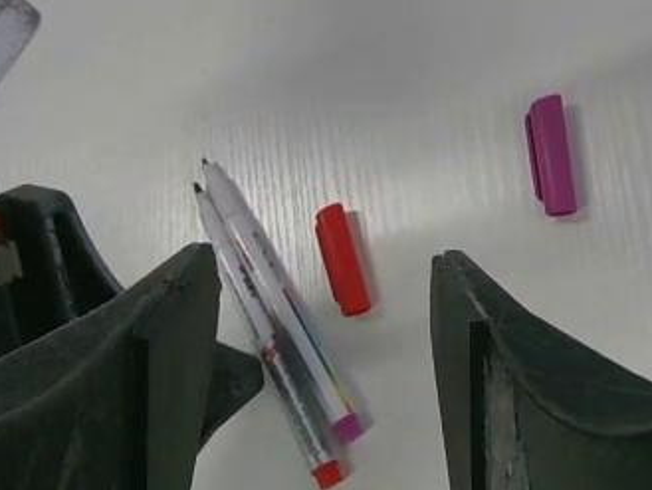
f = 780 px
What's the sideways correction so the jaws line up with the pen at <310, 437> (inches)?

Left by 0.5 inches.

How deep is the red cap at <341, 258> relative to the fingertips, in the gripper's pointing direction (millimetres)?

Around 78 millimetres.

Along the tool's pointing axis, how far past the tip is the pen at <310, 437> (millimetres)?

Around 23 millimetres.

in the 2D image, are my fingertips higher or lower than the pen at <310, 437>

Higher.

